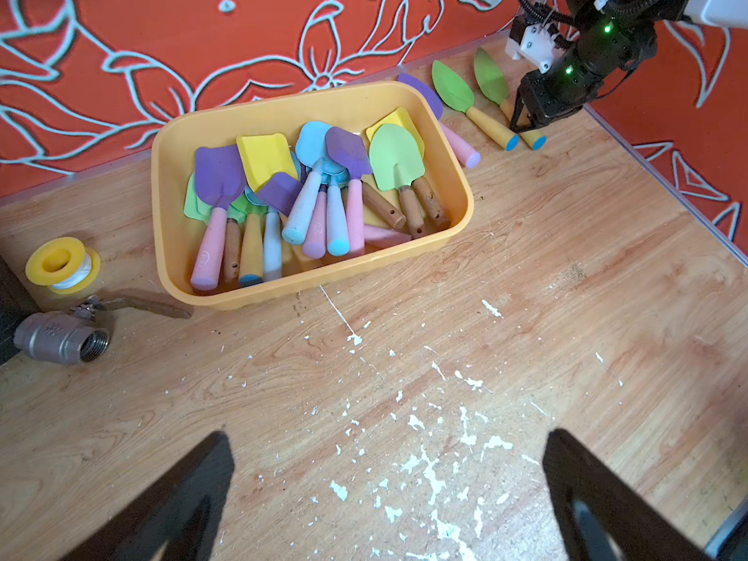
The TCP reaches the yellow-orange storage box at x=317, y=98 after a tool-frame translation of 0.09 m to the left, 0.08 m up and 0.42 m forward.
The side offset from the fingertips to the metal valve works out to 0.32 m to the left.
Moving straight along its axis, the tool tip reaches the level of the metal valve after 0.19 m.
